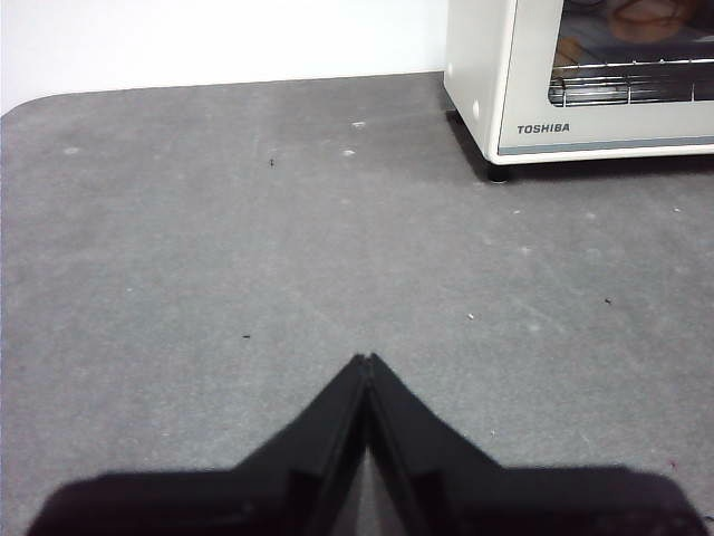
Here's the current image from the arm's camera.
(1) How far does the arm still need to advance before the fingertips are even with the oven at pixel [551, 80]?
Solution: 29.2 cm
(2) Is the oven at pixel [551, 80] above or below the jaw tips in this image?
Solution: above
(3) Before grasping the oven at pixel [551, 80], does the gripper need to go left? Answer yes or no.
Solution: no
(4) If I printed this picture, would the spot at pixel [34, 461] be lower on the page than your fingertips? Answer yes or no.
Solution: yes
